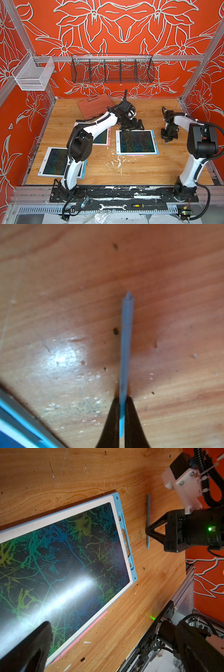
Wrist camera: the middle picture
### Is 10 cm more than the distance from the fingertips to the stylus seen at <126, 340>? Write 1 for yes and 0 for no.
1

